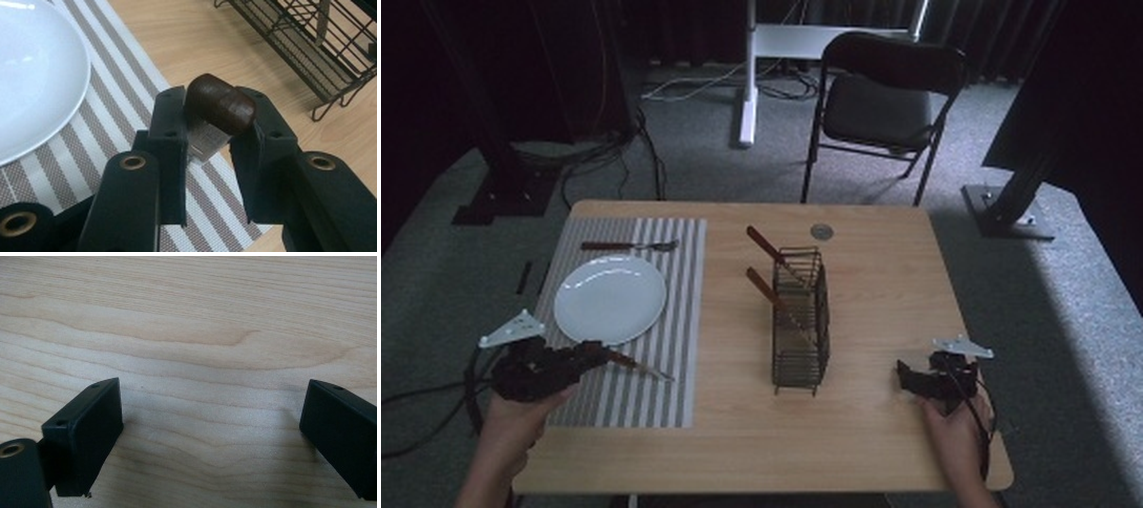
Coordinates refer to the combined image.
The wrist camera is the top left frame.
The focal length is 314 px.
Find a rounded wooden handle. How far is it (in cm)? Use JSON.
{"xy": [222, 104], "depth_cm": 8.4}
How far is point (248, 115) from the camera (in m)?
0.084
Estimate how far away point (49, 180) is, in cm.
22.4
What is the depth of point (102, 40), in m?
0.323
